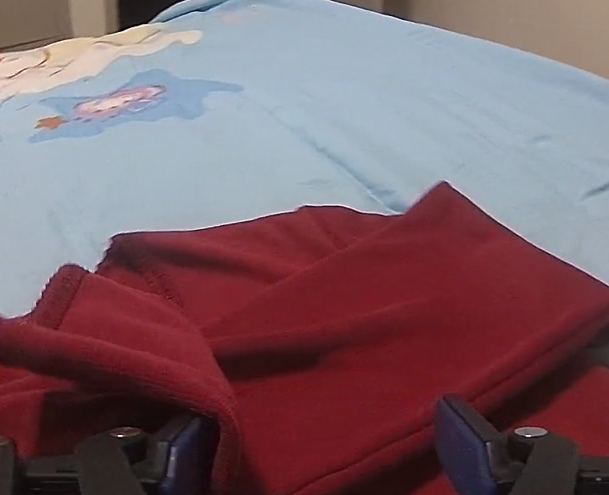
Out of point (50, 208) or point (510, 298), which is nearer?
point (510, 298)

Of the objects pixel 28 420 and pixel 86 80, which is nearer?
pixel 28 420

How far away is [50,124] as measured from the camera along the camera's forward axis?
0.653 m

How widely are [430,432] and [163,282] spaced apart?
0.179 m

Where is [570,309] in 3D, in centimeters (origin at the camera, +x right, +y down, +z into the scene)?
(11.6, 2.7, 24.2)

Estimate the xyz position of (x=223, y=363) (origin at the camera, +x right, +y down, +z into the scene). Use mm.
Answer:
(-32, 46, 235)

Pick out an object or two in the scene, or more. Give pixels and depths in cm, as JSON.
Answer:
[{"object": "light blue bed sheet", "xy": [403, 111], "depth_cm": 59.5}]

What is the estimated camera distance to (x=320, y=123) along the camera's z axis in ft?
1.876

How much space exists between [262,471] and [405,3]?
2.669 meters

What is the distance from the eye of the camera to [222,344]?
24.3 centimetres

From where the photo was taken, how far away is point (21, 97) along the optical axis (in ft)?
2.686

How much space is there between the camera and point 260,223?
354mm

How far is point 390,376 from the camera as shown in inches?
8.93

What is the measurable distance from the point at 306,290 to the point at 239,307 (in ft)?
0.109

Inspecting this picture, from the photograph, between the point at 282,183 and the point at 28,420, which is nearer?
the point at 28,420

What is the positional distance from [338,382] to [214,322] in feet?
0.253

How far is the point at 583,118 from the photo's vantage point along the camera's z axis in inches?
22.27

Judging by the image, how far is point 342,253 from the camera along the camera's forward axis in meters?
0.315
